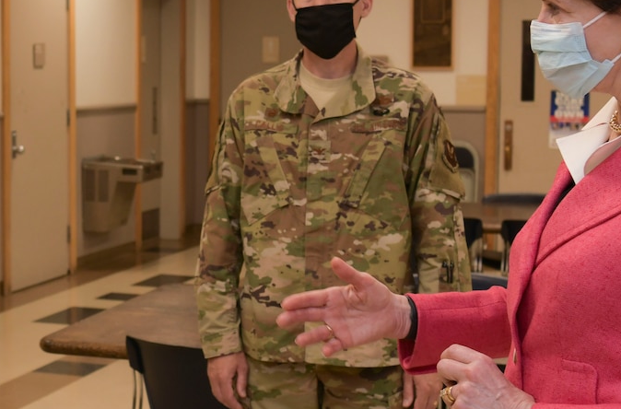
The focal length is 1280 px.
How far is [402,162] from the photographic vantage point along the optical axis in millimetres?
2917

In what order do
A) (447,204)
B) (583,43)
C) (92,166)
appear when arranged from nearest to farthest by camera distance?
(583,43), (447,204), (92,166)

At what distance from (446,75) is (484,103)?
390mm

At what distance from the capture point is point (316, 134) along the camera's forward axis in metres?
2.92

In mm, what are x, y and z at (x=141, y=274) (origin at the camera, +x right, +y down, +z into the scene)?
(-1307, 543, 9848)

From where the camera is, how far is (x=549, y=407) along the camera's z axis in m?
1.55

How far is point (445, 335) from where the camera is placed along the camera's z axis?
191 centimetres

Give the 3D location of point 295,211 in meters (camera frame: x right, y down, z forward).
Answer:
(-0.04, 0.02, 2.93)

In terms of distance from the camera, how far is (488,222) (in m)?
6.88

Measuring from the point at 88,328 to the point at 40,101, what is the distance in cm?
557

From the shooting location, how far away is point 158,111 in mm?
11776

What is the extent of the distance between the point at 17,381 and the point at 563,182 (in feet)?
16.5

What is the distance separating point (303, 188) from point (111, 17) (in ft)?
25.8

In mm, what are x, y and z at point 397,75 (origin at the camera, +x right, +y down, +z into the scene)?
(194, -292, 2983)

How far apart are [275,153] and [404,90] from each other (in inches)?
12.5

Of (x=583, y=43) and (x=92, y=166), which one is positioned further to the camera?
(x=92, y=166)

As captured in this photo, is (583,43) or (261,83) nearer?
(583,43)

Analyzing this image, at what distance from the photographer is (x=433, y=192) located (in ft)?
9.61

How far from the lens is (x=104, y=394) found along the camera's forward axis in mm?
6161

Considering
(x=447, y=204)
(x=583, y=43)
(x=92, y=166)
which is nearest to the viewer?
(x=583, y=43)

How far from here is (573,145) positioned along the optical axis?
1685 millimetres

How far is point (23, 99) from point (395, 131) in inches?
257

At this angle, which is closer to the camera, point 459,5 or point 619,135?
point 619,135
